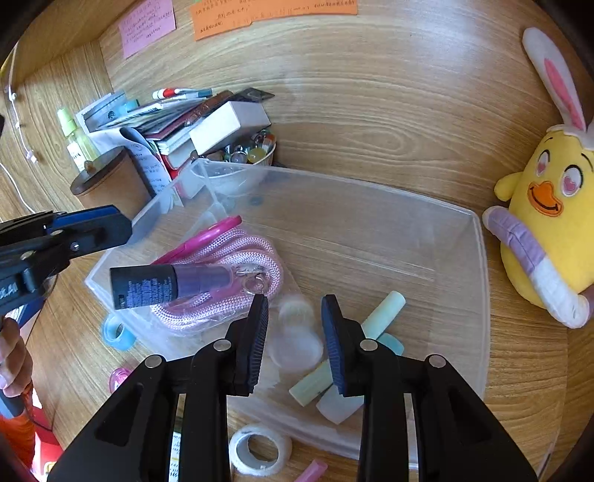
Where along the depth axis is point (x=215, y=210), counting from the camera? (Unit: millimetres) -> 247
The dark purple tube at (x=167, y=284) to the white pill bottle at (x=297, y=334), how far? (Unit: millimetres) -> 93
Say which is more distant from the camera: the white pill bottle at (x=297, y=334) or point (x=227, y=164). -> point (x=227, y=164)
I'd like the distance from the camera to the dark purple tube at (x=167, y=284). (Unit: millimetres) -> 136
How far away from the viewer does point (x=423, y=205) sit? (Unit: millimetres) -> 145
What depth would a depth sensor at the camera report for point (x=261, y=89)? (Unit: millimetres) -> 236
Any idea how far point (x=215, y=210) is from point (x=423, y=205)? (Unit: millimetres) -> 208
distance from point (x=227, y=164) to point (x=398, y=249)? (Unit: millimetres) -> 174
